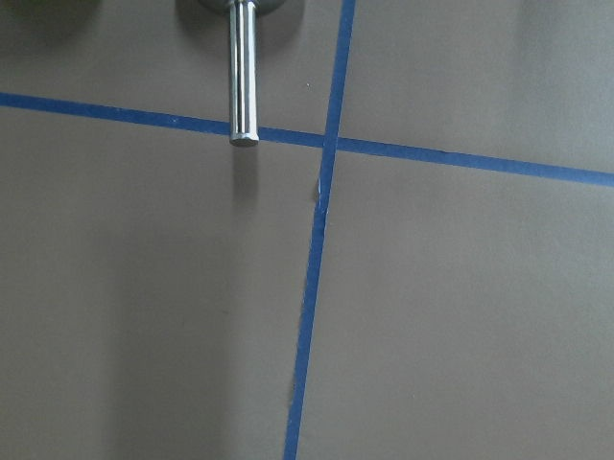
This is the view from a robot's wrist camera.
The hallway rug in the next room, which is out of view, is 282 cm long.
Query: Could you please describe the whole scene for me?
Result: The photo shows a plain grey tiled surface divided by blue lines that cross near the upper middle. A shiny metal rod reaches in from the top edge, joined to a darker rounded part that is partly cut off. The upper left corner is dark, and the rest of the surface looks empty.
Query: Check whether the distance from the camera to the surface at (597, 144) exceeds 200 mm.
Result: Yes.
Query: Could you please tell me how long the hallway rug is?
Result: The hallway rug is 282 cm long.
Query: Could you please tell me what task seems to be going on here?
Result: No clear task can be made out from this photo alone.
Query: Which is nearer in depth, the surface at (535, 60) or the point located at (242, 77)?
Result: The point located at (242, 77).
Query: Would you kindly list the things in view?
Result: There are grey tiles, blue lines between them, and a shiny metal rod joined to a dark rounded part.
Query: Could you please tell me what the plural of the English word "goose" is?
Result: The plural of "goose" is "geese".
